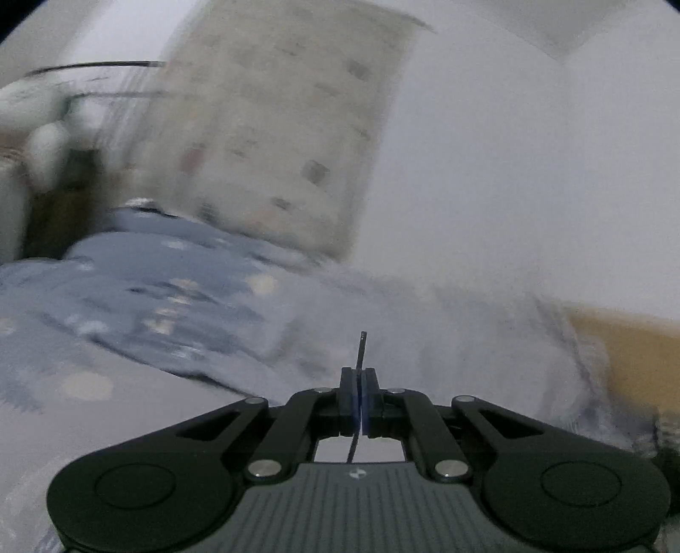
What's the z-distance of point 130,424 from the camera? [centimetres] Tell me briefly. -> The distance between the lens and point 130,424 is 29.5 cm.
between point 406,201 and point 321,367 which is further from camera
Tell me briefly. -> Out of point 406,201 and point 321,367, the one further from the camera is point 406,201.
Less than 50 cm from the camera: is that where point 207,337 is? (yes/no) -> no
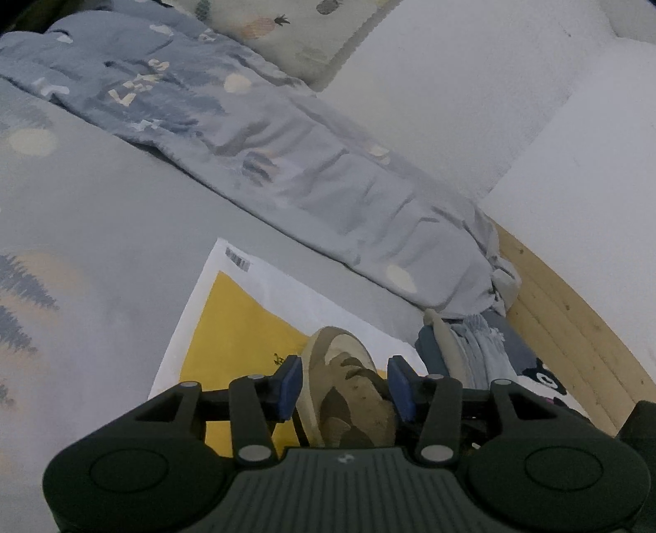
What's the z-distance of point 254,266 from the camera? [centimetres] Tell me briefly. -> The distance between the lens and point 254,266 is 34.6 cm.
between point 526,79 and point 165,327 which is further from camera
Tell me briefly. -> Out of point 526,79 and point 165,327, the one further from the camera is point 526,79.
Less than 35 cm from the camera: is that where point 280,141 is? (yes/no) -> no
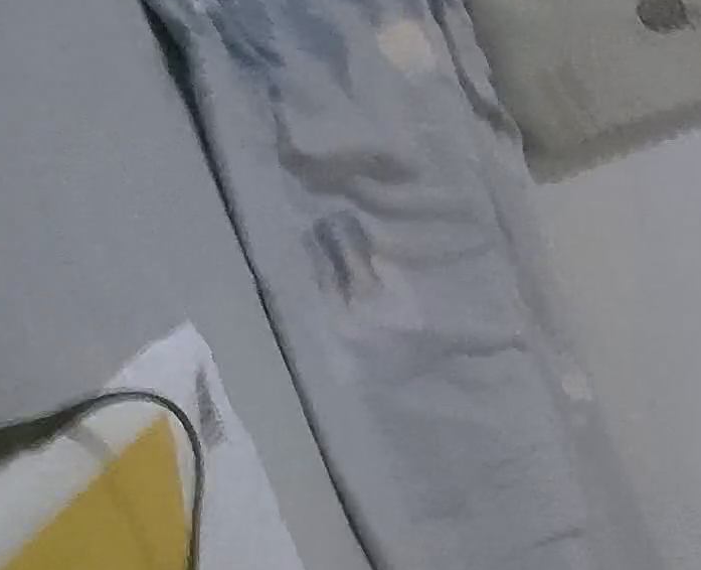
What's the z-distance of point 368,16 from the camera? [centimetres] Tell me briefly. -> The distance between the lens and point 368,16 is 76.3 cm.
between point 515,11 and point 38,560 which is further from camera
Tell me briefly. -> Out of point 515,11 and point 38,560, the one further from the camera is point 515,11.
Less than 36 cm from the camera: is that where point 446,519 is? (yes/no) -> no
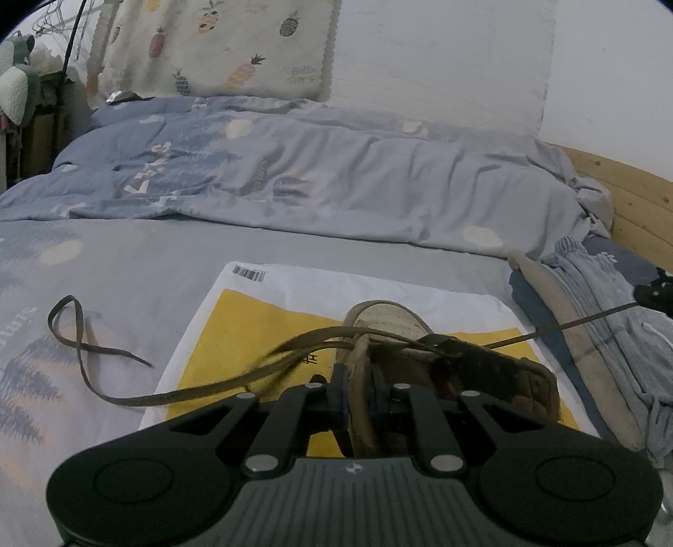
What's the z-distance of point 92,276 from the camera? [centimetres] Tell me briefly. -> The distance between the lens and point 92,276 is 27.9 cm.
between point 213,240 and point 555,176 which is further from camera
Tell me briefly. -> Out of point 213,240 and point 555,176, the one further from the camera is point 555,176.
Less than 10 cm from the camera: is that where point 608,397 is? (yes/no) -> no
